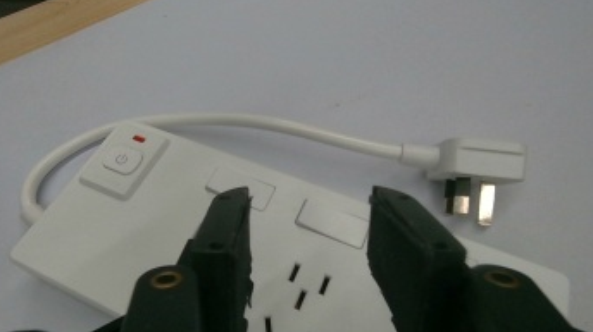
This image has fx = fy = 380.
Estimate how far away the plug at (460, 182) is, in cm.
17.5
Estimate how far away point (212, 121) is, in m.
0.203
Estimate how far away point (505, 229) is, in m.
0.181
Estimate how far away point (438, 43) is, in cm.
25.1
